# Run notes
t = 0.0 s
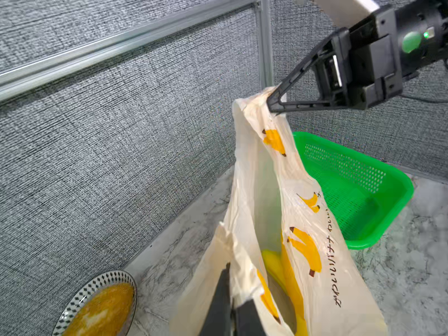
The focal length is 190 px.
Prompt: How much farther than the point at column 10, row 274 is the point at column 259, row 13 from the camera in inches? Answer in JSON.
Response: {"value_in": 9.1}

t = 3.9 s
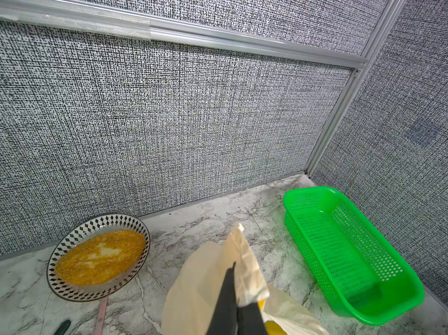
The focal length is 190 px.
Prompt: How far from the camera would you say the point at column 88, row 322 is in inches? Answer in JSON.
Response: {"value_in": 15.2}

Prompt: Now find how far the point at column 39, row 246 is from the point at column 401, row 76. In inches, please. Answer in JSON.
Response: {"value_in": 44.4}

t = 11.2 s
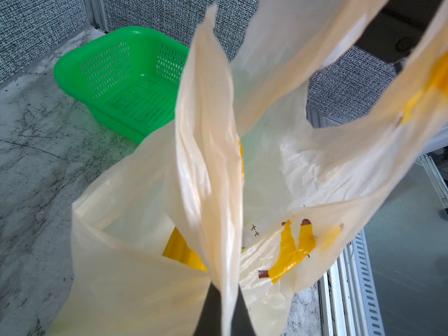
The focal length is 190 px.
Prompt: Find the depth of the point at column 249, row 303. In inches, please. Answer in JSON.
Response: {"value_in": 5.7}

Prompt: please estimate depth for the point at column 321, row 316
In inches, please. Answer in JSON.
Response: {"value_in": 13.6}

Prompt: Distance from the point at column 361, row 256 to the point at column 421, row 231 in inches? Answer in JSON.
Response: {"value_in": 11.1}

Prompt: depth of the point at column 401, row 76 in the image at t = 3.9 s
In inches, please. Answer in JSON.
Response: {"value_in": 22.7}

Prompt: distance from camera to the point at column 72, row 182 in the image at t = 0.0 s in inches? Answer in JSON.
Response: {"value_in": 17.2}

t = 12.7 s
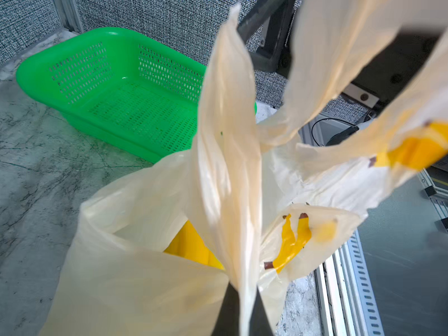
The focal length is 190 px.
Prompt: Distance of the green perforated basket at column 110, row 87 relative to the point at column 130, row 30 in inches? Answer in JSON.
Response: {"value_in": 5.0}

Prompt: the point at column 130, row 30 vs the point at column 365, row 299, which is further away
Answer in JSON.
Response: {"value": "point at column 130, row 30"}

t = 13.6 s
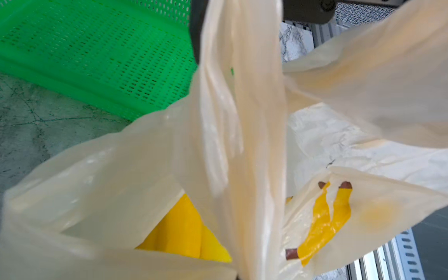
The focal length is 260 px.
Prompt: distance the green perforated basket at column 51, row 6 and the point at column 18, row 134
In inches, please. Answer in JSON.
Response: {"value_in": 8.2}

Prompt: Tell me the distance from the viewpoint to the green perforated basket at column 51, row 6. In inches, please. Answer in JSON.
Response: {"value_in": 16.7}

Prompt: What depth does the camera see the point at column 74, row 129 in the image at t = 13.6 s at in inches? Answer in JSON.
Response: {"value_in": 14.0}

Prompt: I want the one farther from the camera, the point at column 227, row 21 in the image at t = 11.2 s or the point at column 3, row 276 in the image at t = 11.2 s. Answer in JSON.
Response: {"value": "point at column 227, row 21 in the image at t = 11.2 s"}

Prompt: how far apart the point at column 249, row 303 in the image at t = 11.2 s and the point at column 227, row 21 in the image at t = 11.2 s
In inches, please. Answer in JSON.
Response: {"value_in": 24.5}

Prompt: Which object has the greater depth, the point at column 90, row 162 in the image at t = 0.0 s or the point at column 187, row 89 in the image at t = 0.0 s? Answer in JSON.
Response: {"value": "point at column 187, row 89 in the image at t = 0.0 s"}

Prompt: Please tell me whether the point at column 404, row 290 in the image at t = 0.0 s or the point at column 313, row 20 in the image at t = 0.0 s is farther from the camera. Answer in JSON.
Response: {"value": "point at column 313, row 20 in the image at t = 0.0 s"}

